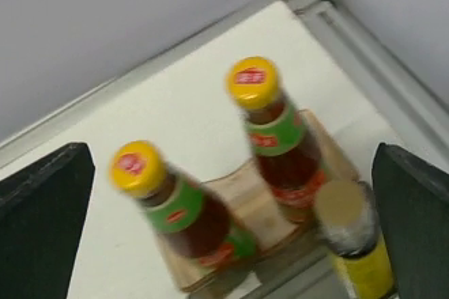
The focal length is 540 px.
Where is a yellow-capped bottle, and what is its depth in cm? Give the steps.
Location: (184, 211)
Endpoints: (156, 230), (204, 186)
Span in pixels = √((204 - 156)² + (230 - 186)²) = 65 px
Actual span ≈ 4.2 cm
Depth = focal length × actual span / span in pixels = 540 × 4.2 / 65 = 34.9 cm
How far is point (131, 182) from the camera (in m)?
0.31
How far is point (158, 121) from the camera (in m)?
0.57
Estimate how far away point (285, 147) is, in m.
0.35
